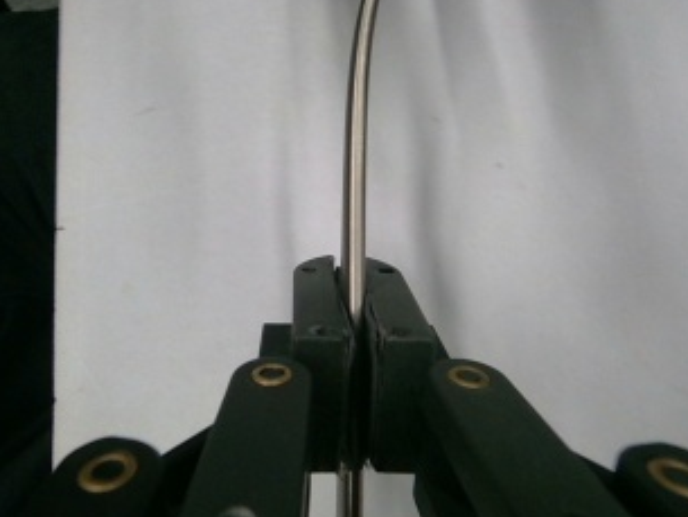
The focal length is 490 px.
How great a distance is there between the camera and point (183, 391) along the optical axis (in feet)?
0.405

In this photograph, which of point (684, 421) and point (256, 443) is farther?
point (684, 421)

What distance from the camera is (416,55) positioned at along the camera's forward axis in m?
0.148

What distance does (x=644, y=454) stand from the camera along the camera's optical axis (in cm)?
6.0

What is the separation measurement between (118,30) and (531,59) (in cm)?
13.1

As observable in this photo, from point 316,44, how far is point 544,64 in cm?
6.6

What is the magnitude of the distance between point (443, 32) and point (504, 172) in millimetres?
48

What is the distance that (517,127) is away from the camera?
14.0 centimetres

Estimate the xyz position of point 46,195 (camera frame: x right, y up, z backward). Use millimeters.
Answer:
(-150, 32, -232)

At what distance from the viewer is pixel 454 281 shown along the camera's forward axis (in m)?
0.129

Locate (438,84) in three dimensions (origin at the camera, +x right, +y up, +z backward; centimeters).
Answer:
(2.7, 5.0, -14.5)

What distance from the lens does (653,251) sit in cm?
12.9

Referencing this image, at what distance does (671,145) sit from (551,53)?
0.040 metres

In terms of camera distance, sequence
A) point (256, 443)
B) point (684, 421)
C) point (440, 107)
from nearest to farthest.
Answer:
1. point (256, 443)
2. point (684, 421)
3. point (440, 107)

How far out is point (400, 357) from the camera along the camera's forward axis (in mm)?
72

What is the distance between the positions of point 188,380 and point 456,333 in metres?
0.069

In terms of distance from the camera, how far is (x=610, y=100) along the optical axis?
0.461ft

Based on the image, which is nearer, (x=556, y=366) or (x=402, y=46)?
(x=556, y=366)

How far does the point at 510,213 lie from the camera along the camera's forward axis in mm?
133

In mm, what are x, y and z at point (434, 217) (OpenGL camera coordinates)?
(23, 11, -134)

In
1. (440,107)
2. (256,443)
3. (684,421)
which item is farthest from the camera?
(440,107)

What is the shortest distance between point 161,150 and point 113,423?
0.260 feet

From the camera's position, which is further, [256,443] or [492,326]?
[492,326]
